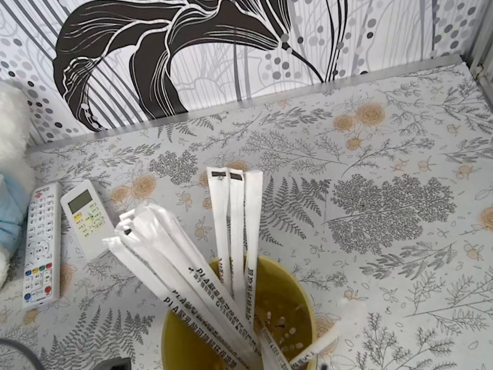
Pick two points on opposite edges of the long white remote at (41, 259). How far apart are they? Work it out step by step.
True span ~ 17.5 cm
Endpoints: (40, 303), (44, 185)
Span in the image = sqrt((44 - 40)**2 + (303 - 185)**2) = 118 px
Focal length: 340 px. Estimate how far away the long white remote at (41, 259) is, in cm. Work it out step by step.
Depth = focal length * true span / span in the image = 340 * 17.5 / 118 = 50.4 cm
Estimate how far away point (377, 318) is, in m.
0.37
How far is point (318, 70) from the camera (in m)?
0.56
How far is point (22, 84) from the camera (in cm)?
55.2
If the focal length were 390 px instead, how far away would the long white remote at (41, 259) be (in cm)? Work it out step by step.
Depth = focal length * true span / span in the image = 390 * 17.5 / 118 = 57.8 cm
